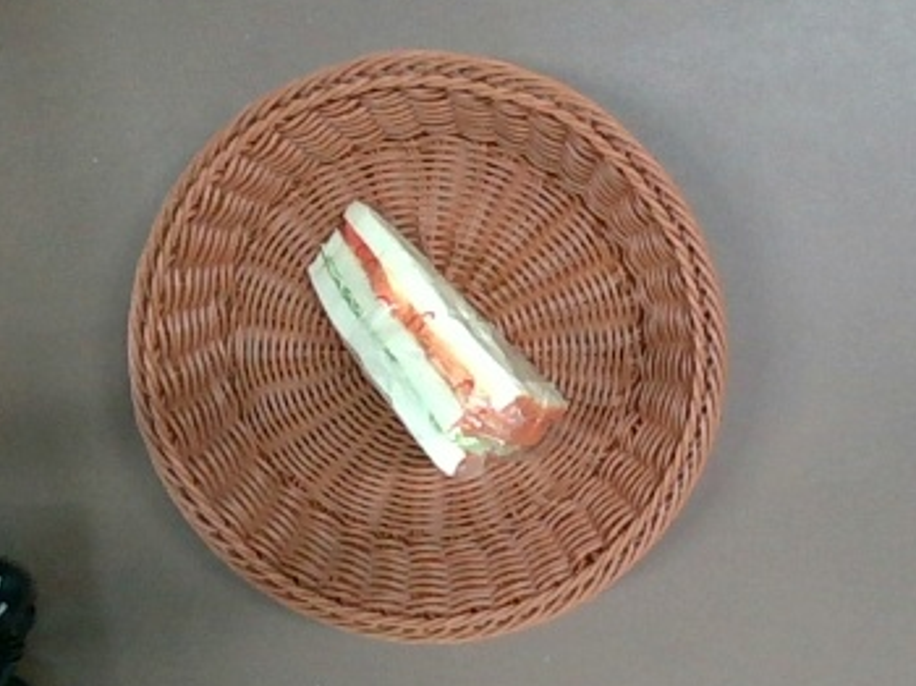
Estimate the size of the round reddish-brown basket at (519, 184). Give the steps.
True size ≈ 29.1 cm
Opposite edges: (129, 346), (723, 346)
Size in pixels = 723 - 129 = 594 px
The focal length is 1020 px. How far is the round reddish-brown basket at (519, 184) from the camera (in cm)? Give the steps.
Depth = focal length · true size / size in pixels = 1020 · 29.1 / 594 = 50.0 cm
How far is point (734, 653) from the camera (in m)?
0.588
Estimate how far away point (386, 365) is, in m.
0.456
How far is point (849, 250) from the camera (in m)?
0.549
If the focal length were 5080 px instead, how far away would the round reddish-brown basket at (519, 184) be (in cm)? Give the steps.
Depth = focal length · true size / size in pixels = 5080 · 29.1 / 594 = 248.9 cm
